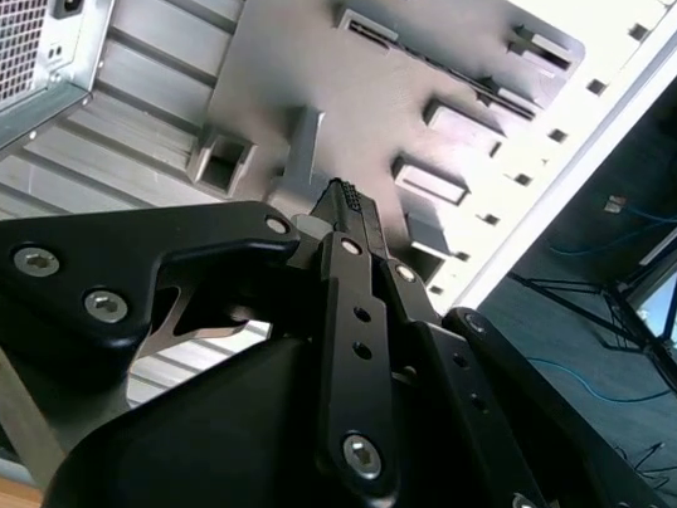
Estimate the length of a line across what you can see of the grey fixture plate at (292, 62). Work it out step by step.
Actual span ~ 19.6 cm
Edge pixels: (233, 39), (503, 137)
Span in the image = sqrt((503 - 233)**2 + (137 - 39)**2) = 287 px
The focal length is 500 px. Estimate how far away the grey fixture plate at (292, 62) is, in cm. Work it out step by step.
Distance = focal length * actual span / span in the image = 500 * 19.6 / 287 = 34.1 cm
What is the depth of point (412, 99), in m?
0.35
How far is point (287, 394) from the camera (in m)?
0.08
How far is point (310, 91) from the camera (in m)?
0.35
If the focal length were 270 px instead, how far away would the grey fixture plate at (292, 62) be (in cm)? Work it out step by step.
Distance = focal length * actual span / span in the image = 270 * 19.6 / 287 = 18.4 cm
